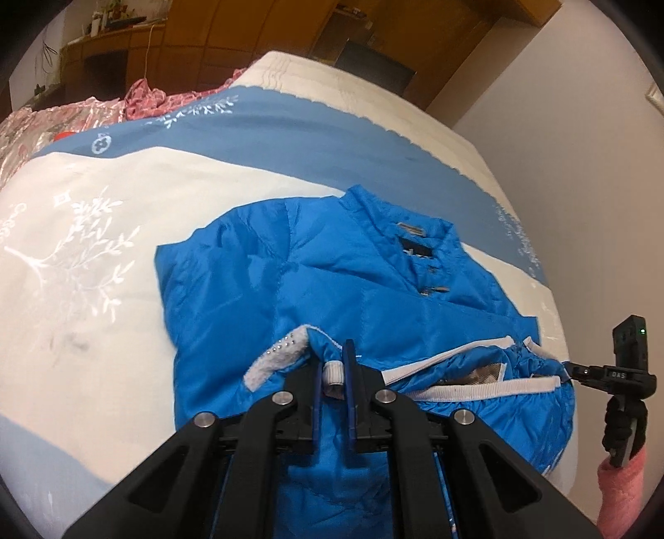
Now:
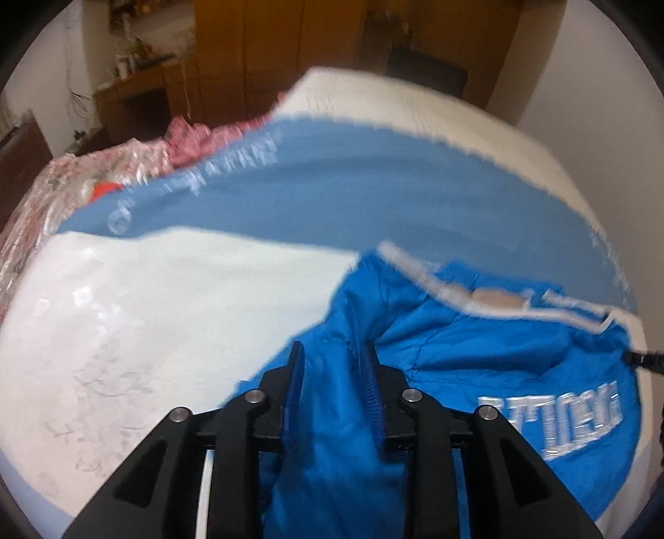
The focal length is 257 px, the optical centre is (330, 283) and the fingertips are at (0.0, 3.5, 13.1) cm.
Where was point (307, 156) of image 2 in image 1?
[256, 114]
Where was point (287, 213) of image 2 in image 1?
[237, 146]
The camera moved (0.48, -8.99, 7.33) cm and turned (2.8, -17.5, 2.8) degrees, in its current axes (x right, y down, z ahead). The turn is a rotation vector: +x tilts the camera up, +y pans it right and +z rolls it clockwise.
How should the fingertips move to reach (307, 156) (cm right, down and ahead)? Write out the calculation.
Match in image 1: (256, 114)
Lens distortion: too large to triangulate
Depth by eye ≈ 29.4 cm
Right of the camera ≈ -2.8 cm
Down from the camera ≈ -16.0 cm
Offset = (right, down, depth) − fingertips = (-2.8, -16.0, 29.4) − (0.0, 3.5, 13.1) = (-2.8, -19.5, 16.3) cm
Between the fingers? no
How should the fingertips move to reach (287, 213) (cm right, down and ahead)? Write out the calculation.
Match in image 1: (237, 146)
Lens distortion: too large to triangulate
Depth by eye ≈ 23.9 cm
Right of the camera ≈ -4.2 cm
Down from the camera ≈ -6.8 cm
Offset = (right, down, depth) − fingertips = (-4.2, -6.8, 23.9) − (0.0, 3.5, 13.1) = (-4.2, -10.3, 10.8) cm
Between the fingers? no
